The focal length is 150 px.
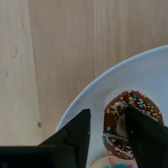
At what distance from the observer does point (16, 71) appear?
0.416 feet

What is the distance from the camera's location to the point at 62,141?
0.061 metres

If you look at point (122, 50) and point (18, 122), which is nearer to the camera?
point (122, 50)

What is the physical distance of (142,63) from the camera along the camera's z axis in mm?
96

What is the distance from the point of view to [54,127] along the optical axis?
5.25 inches

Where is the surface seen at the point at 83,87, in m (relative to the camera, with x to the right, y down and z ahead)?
(0.000, 0.003, 0.119)

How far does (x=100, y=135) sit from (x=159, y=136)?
60mm

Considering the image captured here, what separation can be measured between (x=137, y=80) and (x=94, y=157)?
70 millimetres

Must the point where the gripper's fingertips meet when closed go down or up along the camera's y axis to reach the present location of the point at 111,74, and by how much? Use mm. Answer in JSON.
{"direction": "up", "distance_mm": 27}

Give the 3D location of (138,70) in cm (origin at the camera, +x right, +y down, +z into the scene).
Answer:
(3.6, -0.9, 9.8)

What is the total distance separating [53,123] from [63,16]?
8.7 centimetres

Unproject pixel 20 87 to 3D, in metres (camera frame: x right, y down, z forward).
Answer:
(-0.053, 0.003, 0.130)

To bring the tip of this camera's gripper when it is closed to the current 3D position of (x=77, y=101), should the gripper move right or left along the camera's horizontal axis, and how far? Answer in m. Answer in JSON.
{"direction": "left", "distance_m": 0.021}

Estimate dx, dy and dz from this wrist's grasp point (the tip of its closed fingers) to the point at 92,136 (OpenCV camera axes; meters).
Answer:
(-0.010, 0.020, 0.007)

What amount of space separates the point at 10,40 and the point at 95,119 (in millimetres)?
90

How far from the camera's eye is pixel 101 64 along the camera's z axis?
0.367 ft

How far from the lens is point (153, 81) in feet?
0.324

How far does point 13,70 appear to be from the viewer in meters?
0.127

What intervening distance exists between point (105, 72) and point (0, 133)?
0.117 m

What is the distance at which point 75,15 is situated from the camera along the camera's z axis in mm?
107

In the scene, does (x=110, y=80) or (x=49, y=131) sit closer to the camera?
(x=110, y=80)

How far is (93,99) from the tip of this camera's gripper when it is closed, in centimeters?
1.3

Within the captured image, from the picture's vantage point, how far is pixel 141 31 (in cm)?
10.1

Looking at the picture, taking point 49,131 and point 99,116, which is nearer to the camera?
point 99,116

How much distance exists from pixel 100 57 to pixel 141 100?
4.2 cm
